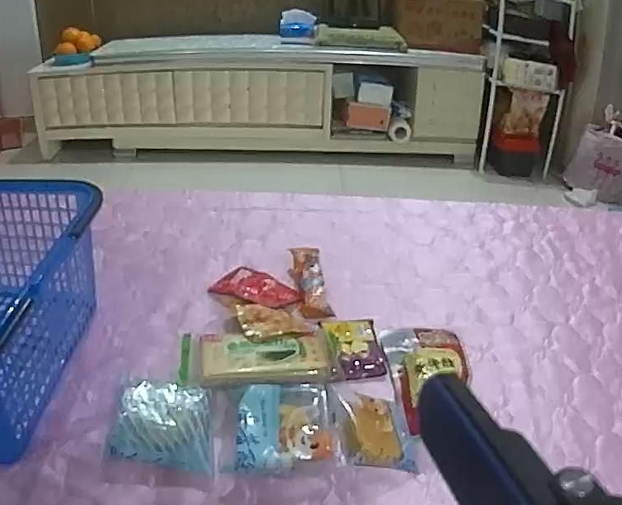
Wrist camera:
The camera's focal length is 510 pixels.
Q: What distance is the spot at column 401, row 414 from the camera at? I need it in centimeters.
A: 39.9 cm
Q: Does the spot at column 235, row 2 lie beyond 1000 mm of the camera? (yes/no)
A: yes
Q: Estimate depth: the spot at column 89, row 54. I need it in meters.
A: 1.629 m
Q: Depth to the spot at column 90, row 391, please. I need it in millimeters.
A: 388 mm
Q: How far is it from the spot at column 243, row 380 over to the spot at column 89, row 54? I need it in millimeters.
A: 1672 mm
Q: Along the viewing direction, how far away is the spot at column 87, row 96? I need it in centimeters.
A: 167.1 cm
